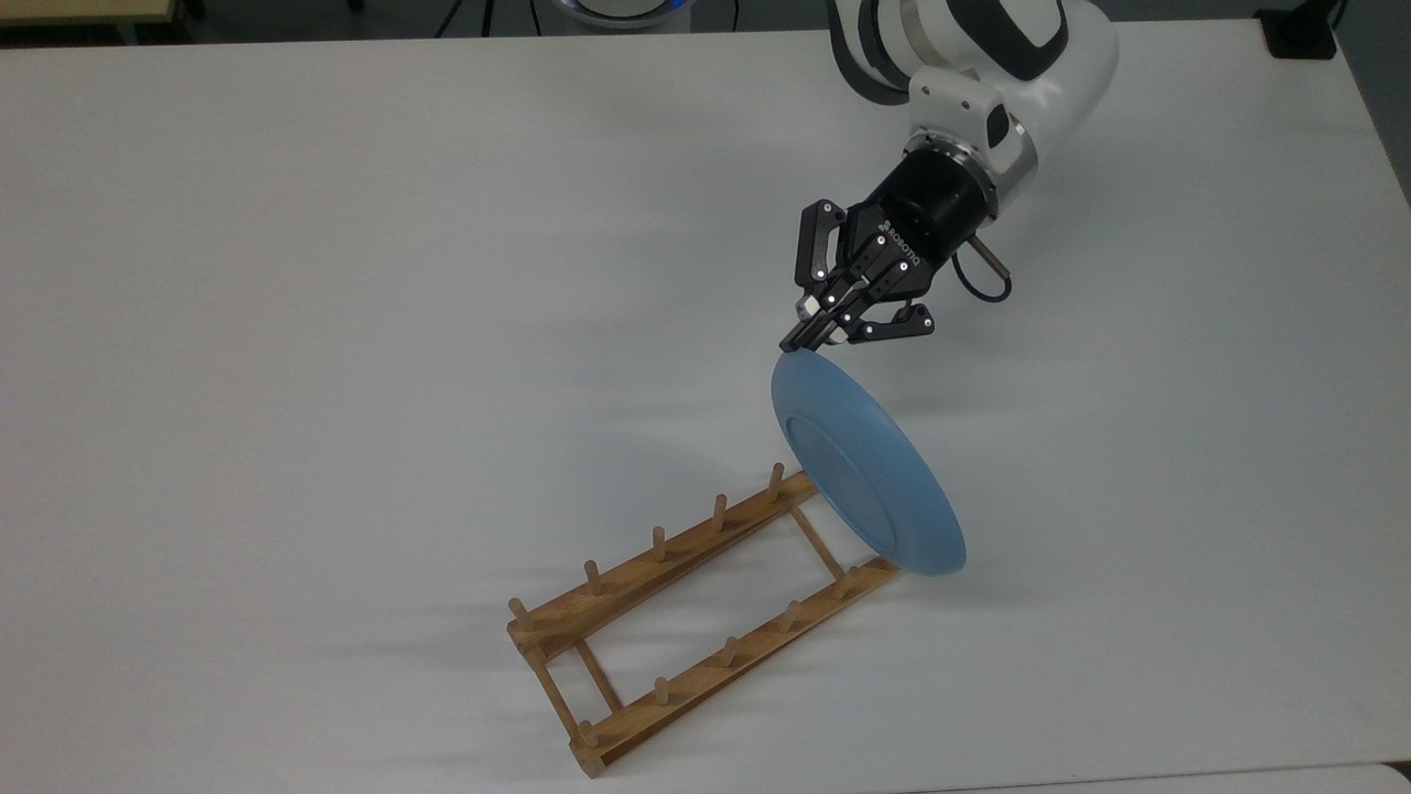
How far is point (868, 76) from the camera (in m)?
0.794
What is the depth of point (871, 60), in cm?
77.6
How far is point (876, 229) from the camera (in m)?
0.703
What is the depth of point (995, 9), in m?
0.681
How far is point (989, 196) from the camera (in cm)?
71.9
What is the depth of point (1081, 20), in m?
0.737
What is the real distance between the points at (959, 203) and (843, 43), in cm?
19.2
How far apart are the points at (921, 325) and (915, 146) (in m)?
0.139
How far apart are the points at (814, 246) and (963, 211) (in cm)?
11.3
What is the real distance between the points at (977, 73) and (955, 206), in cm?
10.7
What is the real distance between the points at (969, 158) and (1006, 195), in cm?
4.4
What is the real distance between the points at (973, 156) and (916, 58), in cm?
10.0
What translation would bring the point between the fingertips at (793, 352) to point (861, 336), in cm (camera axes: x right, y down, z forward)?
4.9, -1.1, 0.9
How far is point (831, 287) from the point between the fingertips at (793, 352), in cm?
5.3
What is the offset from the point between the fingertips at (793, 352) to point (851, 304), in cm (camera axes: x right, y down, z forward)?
4.1, -3.4, 0.3
